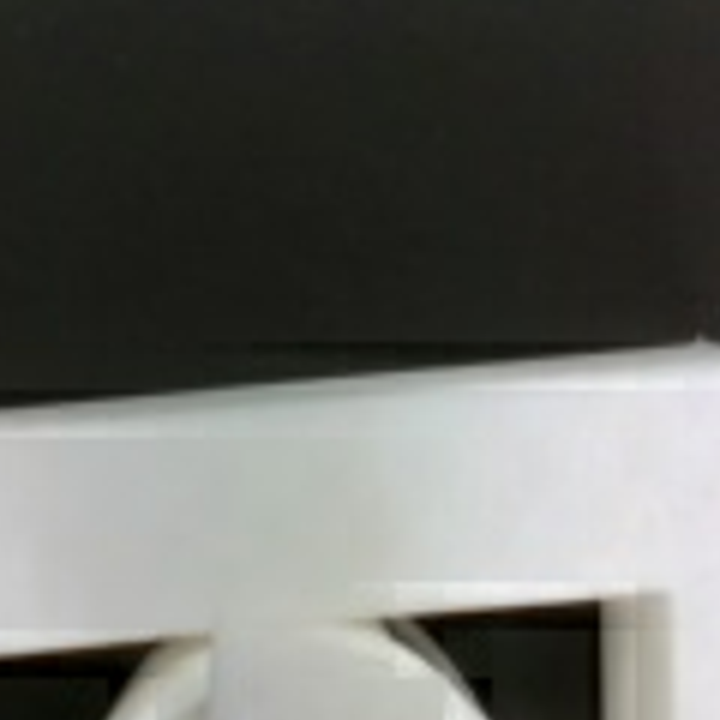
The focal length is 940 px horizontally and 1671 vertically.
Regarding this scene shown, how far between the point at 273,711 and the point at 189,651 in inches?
1.11

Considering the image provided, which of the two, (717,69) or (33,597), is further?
(717,69)

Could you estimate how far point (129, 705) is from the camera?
0.494 feet

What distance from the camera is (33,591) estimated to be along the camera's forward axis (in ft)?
0.469

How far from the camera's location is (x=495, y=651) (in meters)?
0.181

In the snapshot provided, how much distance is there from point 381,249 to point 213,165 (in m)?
0.032

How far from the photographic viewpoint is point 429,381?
0.503 feet

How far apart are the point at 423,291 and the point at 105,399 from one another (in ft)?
0.198

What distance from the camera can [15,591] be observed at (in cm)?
14.2

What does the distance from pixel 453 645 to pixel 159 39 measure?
0.084 metres

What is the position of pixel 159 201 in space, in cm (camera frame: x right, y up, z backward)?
(-3.7, 1.7, -17.3)

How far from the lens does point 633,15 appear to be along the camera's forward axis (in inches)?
7.19

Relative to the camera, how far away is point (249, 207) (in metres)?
0.175

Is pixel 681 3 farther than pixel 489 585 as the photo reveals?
Yes

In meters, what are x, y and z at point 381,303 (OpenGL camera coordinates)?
(0.004, 0.006, -0.178)

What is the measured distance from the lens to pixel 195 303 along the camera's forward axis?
17.4 centimetres

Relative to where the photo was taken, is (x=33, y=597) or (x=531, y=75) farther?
(x=531, y=75)

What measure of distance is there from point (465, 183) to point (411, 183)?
0.033ft

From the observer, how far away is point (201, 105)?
0.173 meters

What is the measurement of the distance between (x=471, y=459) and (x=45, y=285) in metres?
0.079

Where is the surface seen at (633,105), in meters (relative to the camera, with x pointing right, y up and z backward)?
(0.050, 0.026, -0.183)
